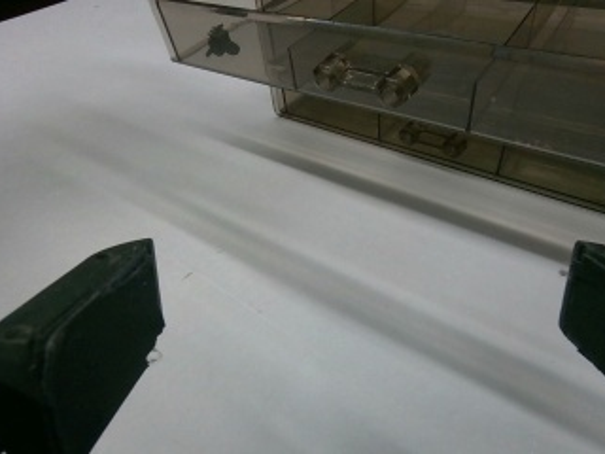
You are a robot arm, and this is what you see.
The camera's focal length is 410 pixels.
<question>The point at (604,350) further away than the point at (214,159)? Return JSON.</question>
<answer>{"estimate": false}</answer>
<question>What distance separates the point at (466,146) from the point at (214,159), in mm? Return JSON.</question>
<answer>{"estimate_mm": 148}</answer>
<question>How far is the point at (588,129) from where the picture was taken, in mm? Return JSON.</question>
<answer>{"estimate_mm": 110}</answer>
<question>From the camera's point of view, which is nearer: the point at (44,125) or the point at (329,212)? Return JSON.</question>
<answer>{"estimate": "point at (329,212)"}</answer>
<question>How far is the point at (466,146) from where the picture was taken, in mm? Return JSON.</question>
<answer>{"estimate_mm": 208}</answer>
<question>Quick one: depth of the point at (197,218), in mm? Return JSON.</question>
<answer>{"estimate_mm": 221}</answer>
